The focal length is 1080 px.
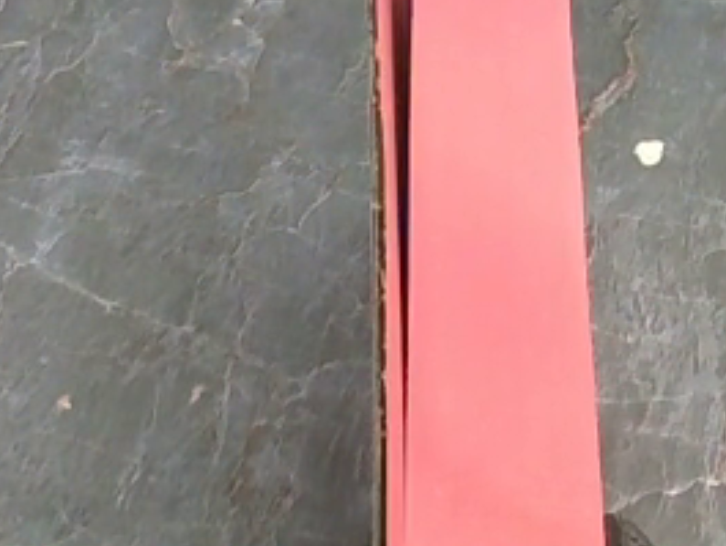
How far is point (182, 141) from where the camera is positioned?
0.25 meters

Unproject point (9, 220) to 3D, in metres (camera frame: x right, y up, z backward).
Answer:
(-0.074, 0.010, -0.246)

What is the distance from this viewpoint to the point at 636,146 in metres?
0.24

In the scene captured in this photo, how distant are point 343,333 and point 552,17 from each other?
90mm

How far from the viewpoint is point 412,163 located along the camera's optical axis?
0.14 meters

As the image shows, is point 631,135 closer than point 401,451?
No

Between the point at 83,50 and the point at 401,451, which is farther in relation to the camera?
the point at 83,50

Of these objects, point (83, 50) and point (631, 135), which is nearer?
point (631, 135)

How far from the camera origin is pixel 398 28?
0.515ft

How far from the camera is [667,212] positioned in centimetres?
23.4

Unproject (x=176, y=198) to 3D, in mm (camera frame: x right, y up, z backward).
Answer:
(-39, 15, -245)

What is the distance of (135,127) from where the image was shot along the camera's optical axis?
256 millimetres

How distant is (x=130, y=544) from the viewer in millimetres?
207

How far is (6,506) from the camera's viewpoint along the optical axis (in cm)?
21.4

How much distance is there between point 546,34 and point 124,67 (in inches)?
5.35

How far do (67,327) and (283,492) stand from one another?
0.192 ft

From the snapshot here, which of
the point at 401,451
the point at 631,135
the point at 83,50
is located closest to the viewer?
the point at 401,451

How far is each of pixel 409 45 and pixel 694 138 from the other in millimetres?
112

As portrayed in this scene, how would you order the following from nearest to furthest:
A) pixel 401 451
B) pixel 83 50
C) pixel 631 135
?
pixel 401 451, pixel 631 135, pixel 83 50

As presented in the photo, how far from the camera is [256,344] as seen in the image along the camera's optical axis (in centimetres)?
22.6

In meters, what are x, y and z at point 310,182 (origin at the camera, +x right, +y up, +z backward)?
(-0.011, 0.019, -0.244)

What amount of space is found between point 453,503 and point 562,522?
13 mm

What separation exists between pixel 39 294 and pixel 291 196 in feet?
0.18
